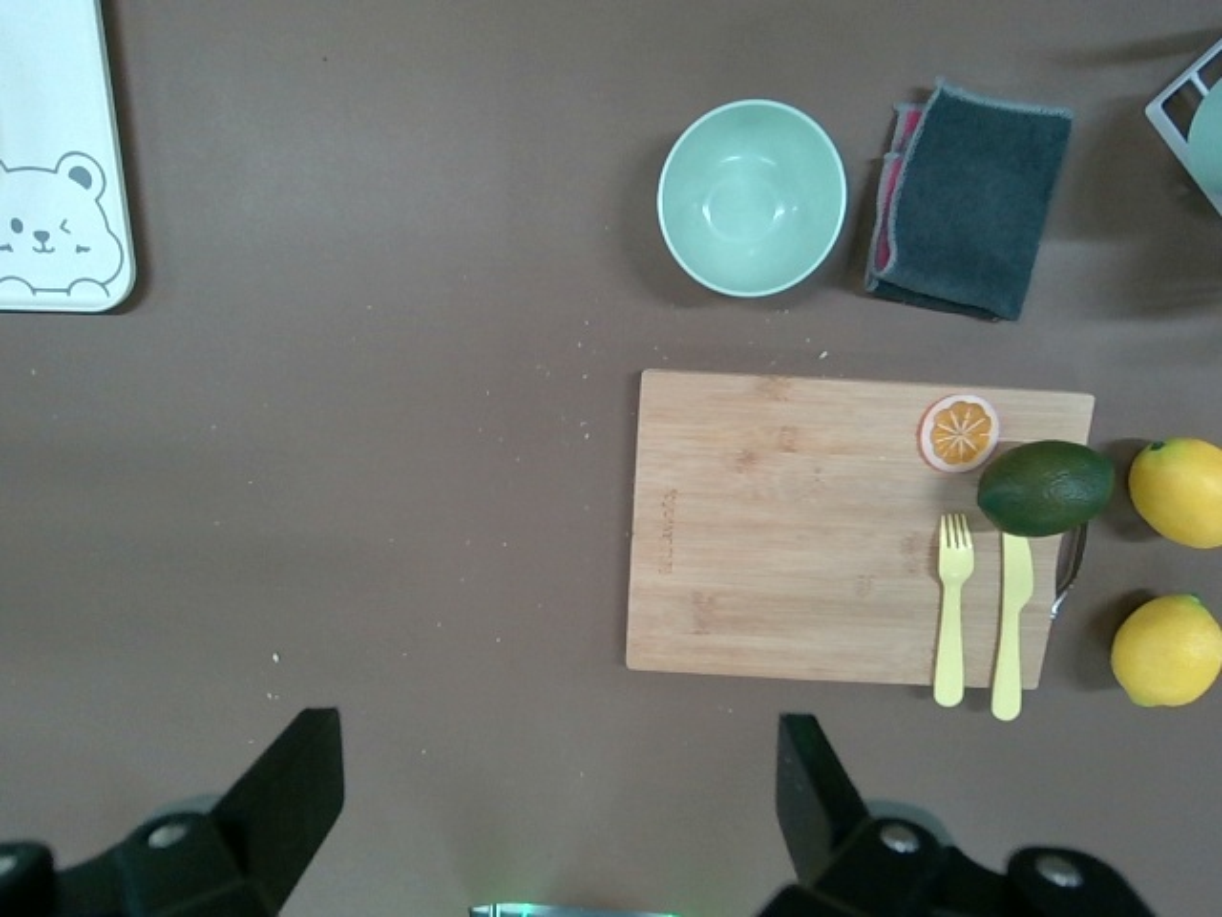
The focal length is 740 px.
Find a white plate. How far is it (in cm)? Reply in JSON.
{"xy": [65, 230], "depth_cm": 53.7}
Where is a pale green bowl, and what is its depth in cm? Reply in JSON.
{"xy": [753, 191], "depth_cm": 50.2}
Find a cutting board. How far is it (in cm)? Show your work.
Position in the image: (791, 501)
Edges: (851, 681), (867, 382)
Size in the image = √((867 − 851)² + (681 − 382)²) = 299 px
True size ≈ 23.8 cm
Depth = focal length × true size ÷ size in the image = 740 × 23.8 ÷ 299 = 58.9 cm
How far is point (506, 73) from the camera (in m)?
0.51
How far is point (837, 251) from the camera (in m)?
0.52
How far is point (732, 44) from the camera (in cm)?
49.7
